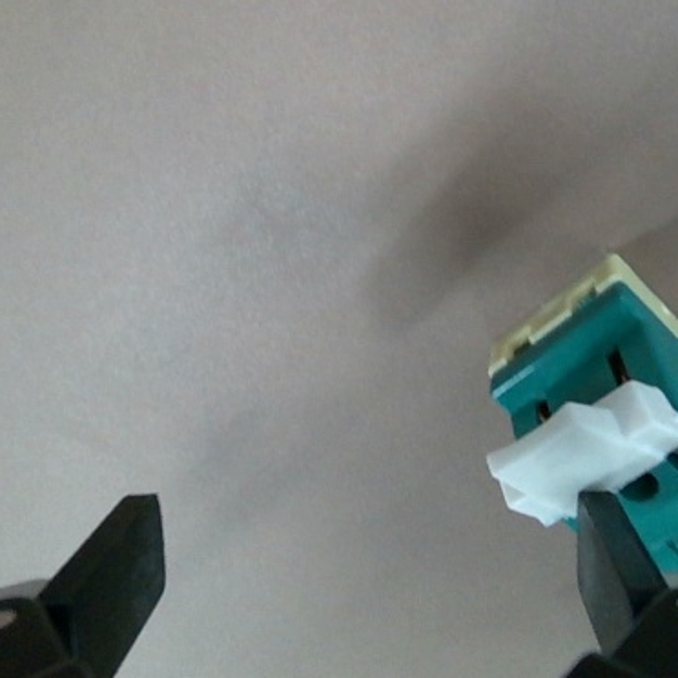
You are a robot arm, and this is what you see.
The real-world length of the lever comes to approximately 4 cm.
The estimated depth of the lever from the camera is 14 cm.
